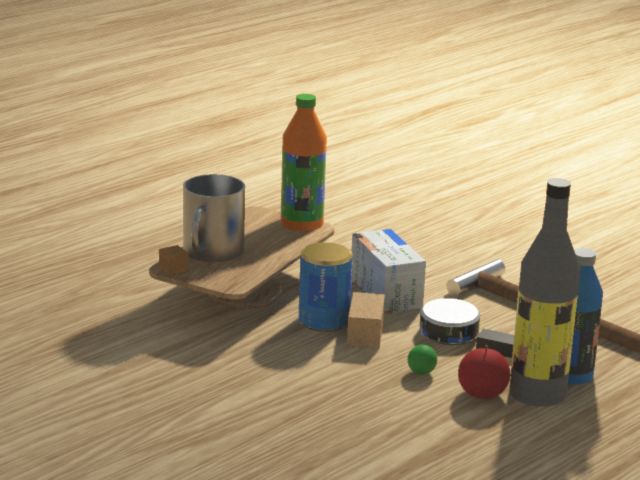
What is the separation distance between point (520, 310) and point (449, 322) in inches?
7.35

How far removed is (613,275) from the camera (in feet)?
8.086

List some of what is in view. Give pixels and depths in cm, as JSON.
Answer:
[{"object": "mug", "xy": [213, 217], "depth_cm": 225.5}, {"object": "bottle", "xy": [546, 307], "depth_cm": 202.0}]

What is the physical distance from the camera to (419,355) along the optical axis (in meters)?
2.124

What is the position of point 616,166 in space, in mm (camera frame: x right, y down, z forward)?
(544, -135, 2907)

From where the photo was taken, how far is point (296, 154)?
7.711 ft

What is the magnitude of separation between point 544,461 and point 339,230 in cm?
74.2

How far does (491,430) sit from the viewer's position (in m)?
2.016

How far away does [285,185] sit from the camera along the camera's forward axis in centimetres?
238.2

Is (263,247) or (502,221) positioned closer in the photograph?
(263,247)

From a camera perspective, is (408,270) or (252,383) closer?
(252,383)

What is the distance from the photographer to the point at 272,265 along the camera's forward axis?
228.0cm

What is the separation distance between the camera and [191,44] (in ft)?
11.557

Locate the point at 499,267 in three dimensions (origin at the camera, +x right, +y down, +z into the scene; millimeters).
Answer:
(275, 42, 2427)

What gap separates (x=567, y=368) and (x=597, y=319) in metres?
0.084

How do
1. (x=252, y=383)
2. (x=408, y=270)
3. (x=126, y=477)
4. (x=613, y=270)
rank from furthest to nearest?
1. (x=613, y=270)
2. (x=408, y=270)
3. (x=252, y=383)
4. (x=126, y=477)

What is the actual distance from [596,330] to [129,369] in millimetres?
628

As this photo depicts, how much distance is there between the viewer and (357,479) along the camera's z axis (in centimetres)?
189.9
